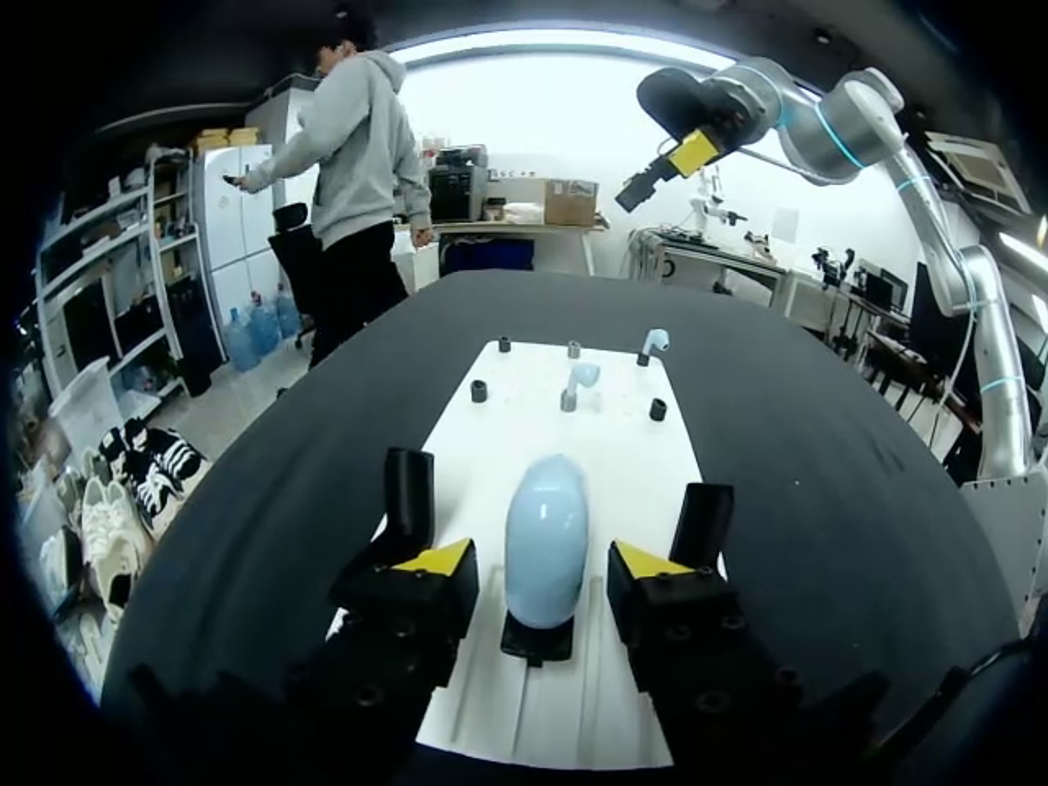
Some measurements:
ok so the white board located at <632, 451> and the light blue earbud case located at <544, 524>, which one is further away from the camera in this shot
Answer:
The white board is farther.
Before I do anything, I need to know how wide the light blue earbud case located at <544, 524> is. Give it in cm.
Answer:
2.3 centimetres
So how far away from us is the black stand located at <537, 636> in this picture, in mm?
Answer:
It's 87 millimetres away.
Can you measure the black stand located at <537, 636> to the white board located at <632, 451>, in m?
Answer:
Somewhere around 0.130 metres.
